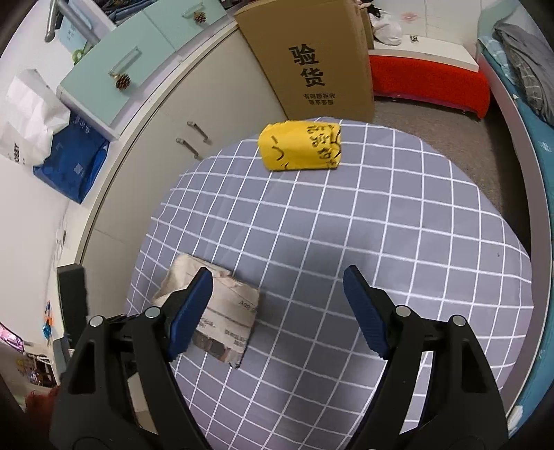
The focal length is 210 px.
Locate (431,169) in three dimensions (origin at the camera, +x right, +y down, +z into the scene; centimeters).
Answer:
(17.7, -5.1, 20.0)

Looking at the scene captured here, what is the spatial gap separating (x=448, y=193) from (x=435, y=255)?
0.073 m

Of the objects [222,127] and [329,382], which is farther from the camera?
[222,127]

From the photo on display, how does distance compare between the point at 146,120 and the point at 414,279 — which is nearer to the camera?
the point at 414,279

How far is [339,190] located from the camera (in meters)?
0.236

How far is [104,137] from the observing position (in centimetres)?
50.2

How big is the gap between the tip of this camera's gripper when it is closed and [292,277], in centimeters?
9.3

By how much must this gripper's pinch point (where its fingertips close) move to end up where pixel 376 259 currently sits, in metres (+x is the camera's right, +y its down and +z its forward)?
(0.094, 0.009, 0.062)

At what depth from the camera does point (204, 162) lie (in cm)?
34.9

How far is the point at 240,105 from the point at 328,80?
15.43 inches

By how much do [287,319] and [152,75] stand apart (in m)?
0.778

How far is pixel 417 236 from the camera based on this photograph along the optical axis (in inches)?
7.17

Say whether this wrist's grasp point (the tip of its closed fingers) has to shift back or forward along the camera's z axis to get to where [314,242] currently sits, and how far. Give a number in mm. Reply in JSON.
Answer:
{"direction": "forward", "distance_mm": 94}

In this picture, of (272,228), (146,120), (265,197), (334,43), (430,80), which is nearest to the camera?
(272,228)

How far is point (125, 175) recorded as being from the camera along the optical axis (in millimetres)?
455

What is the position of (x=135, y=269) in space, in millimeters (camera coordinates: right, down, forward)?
(-264, 103, 318)

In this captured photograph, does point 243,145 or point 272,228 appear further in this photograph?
point 243,145

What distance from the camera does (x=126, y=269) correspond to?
1.603 feet

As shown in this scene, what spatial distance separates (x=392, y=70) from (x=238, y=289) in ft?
4.090

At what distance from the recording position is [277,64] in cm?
76.5

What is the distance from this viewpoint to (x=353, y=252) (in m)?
0.203

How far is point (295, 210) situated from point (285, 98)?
90.7 cm

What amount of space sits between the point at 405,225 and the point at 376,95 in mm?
1247

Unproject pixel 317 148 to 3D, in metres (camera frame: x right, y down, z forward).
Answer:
(0.041, -0.069, 0.220)

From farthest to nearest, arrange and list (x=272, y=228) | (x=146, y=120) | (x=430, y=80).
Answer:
(x=430, y=80) > (x=146, y=120) > (x=272, y=228)

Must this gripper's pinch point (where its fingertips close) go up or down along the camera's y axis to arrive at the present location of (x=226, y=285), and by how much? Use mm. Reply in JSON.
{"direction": "down", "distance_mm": 40}

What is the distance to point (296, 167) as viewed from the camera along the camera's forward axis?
0.258 m
